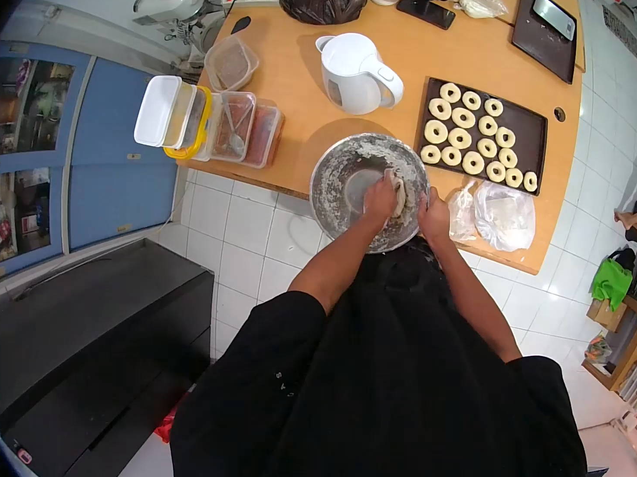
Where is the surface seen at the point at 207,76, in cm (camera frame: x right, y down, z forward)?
(-34.9, -47.6, 64.2)

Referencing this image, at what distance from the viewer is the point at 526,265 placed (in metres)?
0.589

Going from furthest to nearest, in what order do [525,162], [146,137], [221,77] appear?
[221,77] > [525,162] > [146,137]

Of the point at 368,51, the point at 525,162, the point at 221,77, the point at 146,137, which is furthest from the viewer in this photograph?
the point at 221,77

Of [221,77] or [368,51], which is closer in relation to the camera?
[368,51]

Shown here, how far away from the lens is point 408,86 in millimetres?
572

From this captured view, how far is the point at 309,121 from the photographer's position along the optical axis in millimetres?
666

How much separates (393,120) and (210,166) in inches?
20.49

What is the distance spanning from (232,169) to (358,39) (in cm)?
48.0

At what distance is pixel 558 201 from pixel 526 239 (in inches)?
6.91

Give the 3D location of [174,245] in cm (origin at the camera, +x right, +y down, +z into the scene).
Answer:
(-99.8, 4.8, 165.3)

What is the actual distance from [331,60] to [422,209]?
14.31 inches

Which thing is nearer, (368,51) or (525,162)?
(368,51)

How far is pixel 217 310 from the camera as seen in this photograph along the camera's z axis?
1.715 m

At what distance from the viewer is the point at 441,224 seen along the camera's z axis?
1.661 feet

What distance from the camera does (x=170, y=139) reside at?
50.2 cm

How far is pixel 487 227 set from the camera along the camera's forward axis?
570 mm

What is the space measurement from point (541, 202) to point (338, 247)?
59.2cm

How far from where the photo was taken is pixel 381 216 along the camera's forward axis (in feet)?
1.803

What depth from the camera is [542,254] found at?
1.885ft

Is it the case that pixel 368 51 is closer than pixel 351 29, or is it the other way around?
pixel 368 51

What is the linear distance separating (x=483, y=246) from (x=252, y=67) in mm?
795

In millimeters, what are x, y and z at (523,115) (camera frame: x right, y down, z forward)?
(537, -342, 503)
